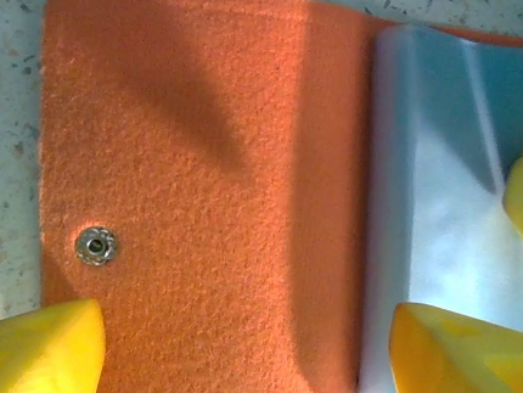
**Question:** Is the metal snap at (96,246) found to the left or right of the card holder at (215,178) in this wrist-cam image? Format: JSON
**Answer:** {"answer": "left"}

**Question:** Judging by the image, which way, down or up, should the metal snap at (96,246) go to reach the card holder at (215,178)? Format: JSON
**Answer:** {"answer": "up"}

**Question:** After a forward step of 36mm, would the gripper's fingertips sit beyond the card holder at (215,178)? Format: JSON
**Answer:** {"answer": true}

